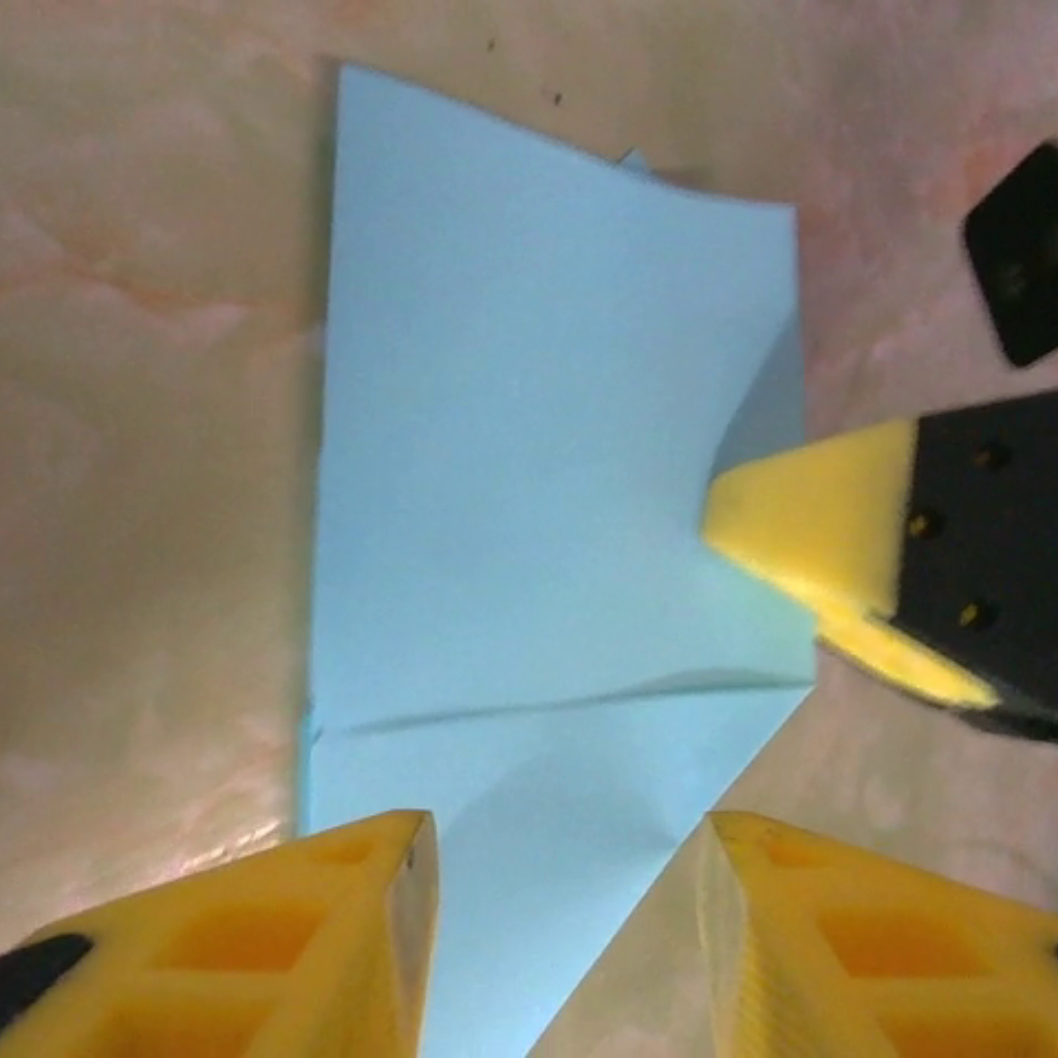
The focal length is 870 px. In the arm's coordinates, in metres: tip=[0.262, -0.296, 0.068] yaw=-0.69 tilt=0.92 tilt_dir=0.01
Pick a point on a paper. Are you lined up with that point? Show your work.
Paper: at (545, 671)
Where the gripper would land if it went straight down: (319, 724)
Offset right in the image ≈ 0.042 m
Offset up in the image ≈ 0.005 m
Image right, in the arm's axes = (cos(yaw), sin(yaw)) = (cos(-0.69), sin(-0.69)) = (0.771, -0.637)
Image up, in the arm's axes = (-sin(yaw), cos(yaw)) = (0.637, 0.771)
Move = offset right × image right + offset up × image up = 0.042 × (0.771, -0.637) + 0.005 × (0.637, 0.771) = (0.036, -0.023) m
New position = tip + move = (0.262, -0.296) + (0.036, -0.023) = (0.298, -0.319) m
Distance to move = √(0.036² + (-0.023)²) = 0.043 m
Lined up (within 0.02 m)? 0.043 ≥ 0.02, so no
